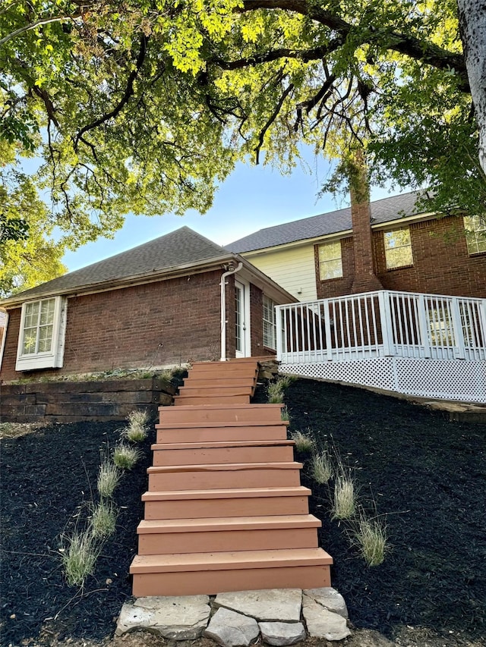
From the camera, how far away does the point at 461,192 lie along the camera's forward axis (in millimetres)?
7332

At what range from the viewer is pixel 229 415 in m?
5.42

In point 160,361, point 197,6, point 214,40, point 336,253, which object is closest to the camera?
point 197,6

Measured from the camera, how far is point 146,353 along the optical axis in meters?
10.2

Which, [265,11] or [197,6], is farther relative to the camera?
[265,11]

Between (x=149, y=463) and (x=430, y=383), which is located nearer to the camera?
(x=149, y=463)

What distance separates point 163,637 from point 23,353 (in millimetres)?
11177

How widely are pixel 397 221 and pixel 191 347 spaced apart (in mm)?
7872

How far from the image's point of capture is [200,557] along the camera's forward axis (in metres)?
3.23

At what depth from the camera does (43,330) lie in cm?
1193

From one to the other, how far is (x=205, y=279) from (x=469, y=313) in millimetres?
5752

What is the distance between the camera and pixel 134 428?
17.1 ft

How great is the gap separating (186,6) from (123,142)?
186 inches

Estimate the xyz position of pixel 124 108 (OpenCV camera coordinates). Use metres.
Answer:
(-2.83, -5.14, 10.25)

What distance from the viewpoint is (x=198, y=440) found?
4840 millimetres

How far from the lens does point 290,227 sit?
1753cm

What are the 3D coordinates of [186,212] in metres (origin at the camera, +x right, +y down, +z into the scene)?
(-1.88, -3.67, 14.26)

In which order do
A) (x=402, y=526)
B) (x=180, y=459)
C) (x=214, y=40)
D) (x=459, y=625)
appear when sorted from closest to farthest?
1. (x=459, y=625)
2. (x=402, y=526)
3. (x=180, y=459)
4. (x=214, y=40)

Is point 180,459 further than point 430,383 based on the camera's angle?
No

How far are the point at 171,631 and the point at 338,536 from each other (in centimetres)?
157

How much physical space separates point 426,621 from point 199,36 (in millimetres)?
7932

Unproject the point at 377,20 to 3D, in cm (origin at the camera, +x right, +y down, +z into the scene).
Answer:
(205, -463, 655)

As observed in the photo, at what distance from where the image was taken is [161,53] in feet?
29.0
